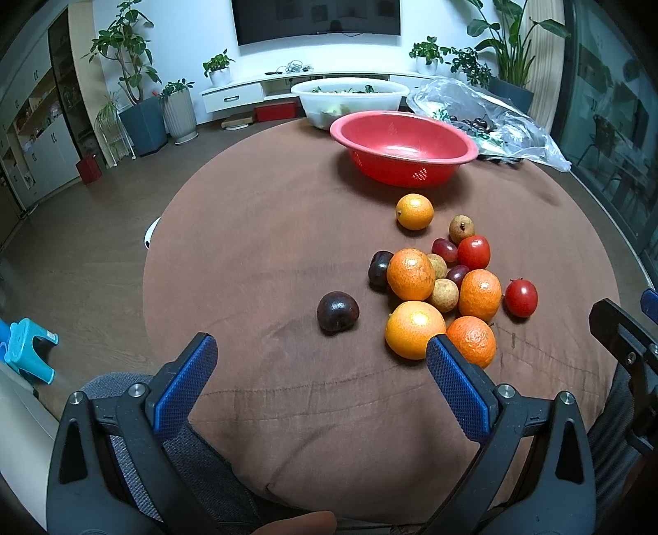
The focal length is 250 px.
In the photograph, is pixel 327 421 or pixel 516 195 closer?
pixel 327 421

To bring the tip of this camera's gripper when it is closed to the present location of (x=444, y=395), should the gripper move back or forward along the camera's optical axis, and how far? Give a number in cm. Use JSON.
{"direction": "back", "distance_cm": 4.7}

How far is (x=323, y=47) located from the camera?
1558 mm

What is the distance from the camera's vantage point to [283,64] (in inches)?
65.80

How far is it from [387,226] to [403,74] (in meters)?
1.934

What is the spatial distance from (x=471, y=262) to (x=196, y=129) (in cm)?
263.7

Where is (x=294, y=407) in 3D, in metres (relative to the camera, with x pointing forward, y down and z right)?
(0.141, 0.090, -0.017)

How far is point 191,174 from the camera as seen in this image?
1.426m

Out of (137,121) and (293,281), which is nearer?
(293,281)

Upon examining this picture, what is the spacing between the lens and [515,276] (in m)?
0.192

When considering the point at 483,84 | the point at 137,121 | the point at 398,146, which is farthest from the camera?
the point at 137,121

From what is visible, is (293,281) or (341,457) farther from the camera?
(293,281)

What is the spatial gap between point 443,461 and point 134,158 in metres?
2.961

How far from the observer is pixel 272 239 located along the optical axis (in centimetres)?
24.5

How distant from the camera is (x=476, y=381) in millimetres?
68

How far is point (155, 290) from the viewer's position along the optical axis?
212mm

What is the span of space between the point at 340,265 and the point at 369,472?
0.162 metres

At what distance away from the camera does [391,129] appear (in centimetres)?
35.3

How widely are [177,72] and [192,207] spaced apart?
2.297 metres

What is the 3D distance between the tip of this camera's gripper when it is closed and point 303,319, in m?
0.056

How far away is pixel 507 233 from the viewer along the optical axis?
0.757ft

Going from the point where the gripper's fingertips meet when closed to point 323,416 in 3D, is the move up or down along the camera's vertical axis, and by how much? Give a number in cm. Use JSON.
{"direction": "down", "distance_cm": 5.9}

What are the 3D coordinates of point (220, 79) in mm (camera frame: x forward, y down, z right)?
(1541, -1510, -820)

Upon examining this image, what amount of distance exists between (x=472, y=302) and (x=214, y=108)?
225.9cm

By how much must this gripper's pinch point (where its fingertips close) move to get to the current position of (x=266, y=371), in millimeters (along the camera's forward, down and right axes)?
(29, 38, -37)

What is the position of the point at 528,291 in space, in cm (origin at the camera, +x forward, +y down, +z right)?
(15.3, 2.2, 16.6)

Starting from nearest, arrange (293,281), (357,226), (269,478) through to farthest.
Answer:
(269,478), (293,281), (357,226)
